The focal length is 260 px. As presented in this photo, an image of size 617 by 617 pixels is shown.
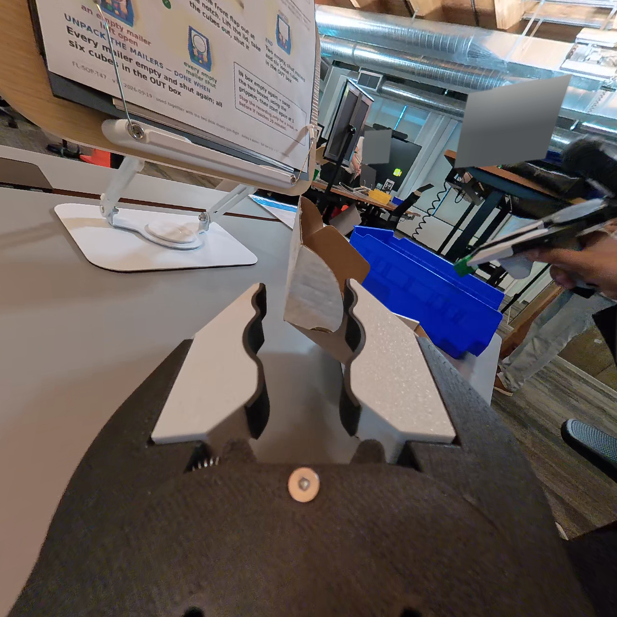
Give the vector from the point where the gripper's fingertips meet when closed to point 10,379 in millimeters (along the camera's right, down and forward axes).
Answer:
(-182, 58, 6)

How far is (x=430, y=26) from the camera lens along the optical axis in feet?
12.547

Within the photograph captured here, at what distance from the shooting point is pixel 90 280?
0.824 ft

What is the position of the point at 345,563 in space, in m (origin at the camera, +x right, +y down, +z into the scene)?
(0.006, 0.040, 0.041)

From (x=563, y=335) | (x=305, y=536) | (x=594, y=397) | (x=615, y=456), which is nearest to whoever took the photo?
(x=305, y=536)

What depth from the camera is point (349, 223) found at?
3.445m

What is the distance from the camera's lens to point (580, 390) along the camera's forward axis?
2.708 metres

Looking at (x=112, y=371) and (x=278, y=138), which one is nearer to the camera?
(x=112, y=371)

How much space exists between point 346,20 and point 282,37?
641.1cm

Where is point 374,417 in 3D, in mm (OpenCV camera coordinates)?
(17, 28, 67)

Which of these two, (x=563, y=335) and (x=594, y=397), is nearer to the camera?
(x=563, y=335)

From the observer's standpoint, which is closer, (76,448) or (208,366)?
(208,366)

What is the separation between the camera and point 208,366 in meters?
0.081

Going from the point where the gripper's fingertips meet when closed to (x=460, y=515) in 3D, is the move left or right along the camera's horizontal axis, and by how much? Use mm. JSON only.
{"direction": "right", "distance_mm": 27}

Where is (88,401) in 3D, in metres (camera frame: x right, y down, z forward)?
(-0.141, 0.059, 0.166)

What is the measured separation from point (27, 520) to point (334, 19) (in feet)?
23.036

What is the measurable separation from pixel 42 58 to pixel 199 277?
205 mm

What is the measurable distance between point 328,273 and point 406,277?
0.351 meters

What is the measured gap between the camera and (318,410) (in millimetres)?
233

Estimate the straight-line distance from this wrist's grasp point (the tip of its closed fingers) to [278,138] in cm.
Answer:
27.0

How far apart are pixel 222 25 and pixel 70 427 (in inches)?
14.02

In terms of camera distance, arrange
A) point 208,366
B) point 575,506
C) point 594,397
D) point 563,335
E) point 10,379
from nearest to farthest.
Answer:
point 208,366
point 10,379
point 575,506
point 563,335
point 594,397

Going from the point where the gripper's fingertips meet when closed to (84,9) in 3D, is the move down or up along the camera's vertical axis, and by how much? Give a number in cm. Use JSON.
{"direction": "up", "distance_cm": 18.7}

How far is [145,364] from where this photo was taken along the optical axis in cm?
20.2

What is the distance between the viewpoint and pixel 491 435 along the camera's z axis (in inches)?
2.47

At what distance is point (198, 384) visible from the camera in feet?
0.247

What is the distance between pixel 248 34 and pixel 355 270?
26.9cm
